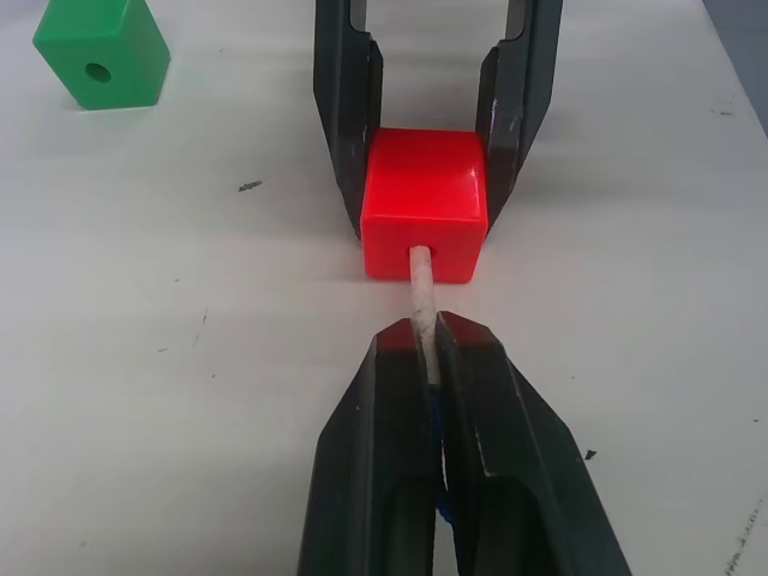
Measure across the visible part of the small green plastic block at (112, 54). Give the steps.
True size ~ 4.2 cm
Endpoints: (41, 54), (168, 54)
Size in pixels = 168 - 41 = 127 px
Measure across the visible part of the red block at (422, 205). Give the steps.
True size ~ 2.8 cm
Endpoints: (364, 203), (486, 208)
Size in pixels = sqrt((486 - 364)**2 + (208 - 203)**2) = 122 px
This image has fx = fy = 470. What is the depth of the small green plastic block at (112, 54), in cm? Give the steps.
Distance from the camera = focal length * true size / size in pixels = 470 * 4.2 / 127 = 15.5 cm
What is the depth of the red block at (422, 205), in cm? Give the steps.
Distance from the camera = focal length * true size / size in pixels = 470 * 2.8 / 122 = 10.8 cm
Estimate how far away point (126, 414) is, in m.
0.113
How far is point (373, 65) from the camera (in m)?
0.112
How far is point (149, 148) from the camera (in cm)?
15.9
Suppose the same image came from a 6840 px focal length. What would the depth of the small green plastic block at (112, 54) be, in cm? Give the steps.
Distance from the camera = focal length * true size / size in pixels = 6840 * 4.2 / 127 = 226.2 cm
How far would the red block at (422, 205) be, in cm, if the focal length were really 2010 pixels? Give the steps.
Distance from the camera = focal length * true size / size in pixels = 2010 * 2.8 / 122 = 46.1 cm
